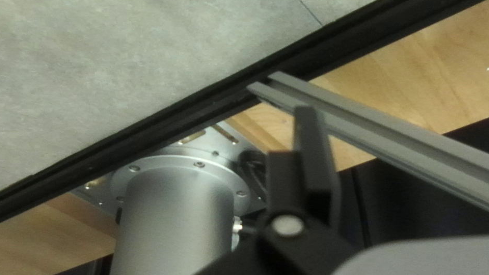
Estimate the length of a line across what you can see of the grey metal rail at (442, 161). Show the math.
Actual size: about 2.2 cm
Edges: (434, 184), (452, 139)
Apparent size = sqrt((452 - 434)^2 + (184 - 139)^2) = 48 px
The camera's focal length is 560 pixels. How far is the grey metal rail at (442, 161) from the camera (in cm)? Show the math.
Depth = focal length * actual size / apparent size = 560 * 2.2 / 48 = 25.7 cm
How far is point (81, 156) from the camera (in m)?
0.472
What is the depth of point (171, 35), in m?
0.366
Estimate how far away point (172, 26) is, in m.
0.358
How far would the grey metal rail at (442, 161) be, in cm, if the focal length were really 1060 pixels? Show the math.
Depth = focal length * actual size / apparent size = 1060 * 2.2 / 48 = 48.6 cm
